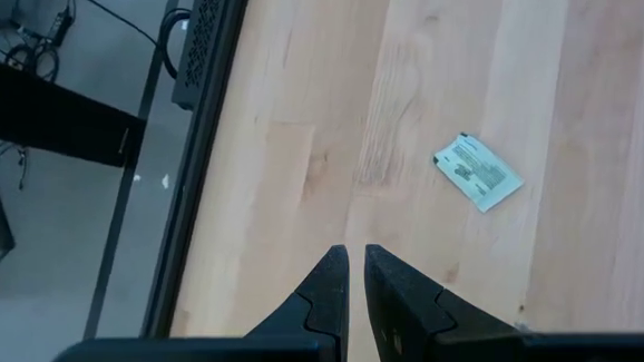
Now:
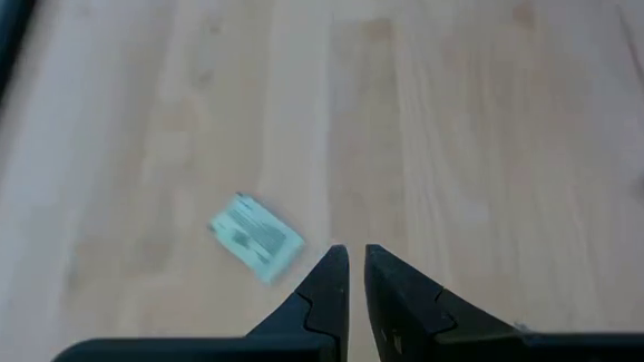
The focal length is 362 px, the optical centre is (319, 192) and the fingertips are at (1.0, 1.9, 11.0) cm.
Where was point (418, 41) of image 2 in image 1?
out of view
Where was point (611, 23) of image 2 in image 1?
out of view
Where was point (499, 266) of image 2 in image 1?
out of view
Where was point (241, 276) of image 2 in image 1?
[459, 203]
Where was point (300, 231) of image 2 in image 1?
[519, 172]
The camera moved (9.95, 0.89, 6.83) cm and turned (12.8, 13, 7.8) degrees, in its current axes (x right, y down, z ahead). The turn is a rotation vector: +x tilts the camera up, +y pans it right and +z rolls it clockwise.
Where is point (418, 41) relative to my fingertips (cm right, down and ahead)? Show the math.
Match in image 1: out of view, so can't triangulate
Estimated depth ≈ 25.9 cm
Right of the camera = (x − centre x) × depth ÷ focal length = (418 − 319) × 25.9 ÷ 362 = 7.1 cm
Down from the camera = (y − centre y) × depth ÷ focal length = (41 − 192) × 25.9 ÷ 362 = -10.8 cm
Offset = (right, down, depth) − fingertips = (7.1, -10.8, 25.9) − (1.0, 1.9, 11.0) = (6.1, -12.7, 14.9) cm
Would closing now pinch that exact spot? no
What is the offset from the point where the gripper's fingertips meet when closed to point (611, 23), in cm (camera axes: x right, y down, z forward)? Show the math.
Match in image 1: out of view, so can't triangulate
Estimated depth ≈ 23.3 cm
Right of the camera ≈ 19.1 cm
Down from the camera ≈ -11.1 cm
Offset = (right, down, depth) − fingertips = (19.1, -11.1, 23.3) − (1.0, 1.9, 11.0) = (18.1, -13.0, 12.3) cm
Would closing now pinch that exact spot? no
